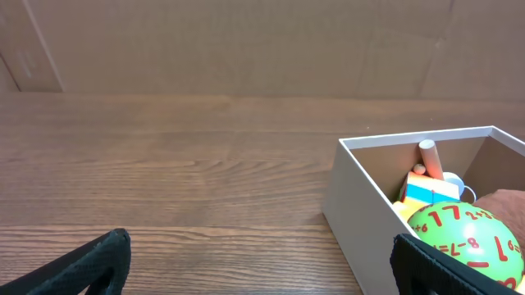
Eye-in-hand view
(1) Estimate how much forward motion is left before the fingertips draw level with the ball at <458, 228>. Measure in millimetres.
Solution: 58 millimetres.
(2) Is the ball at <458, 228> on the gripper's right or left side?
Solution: Right.
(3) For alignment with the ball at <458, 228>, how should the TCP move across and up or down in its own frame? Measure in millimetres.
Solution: Right 125 millimetres; down 48 millimetres.
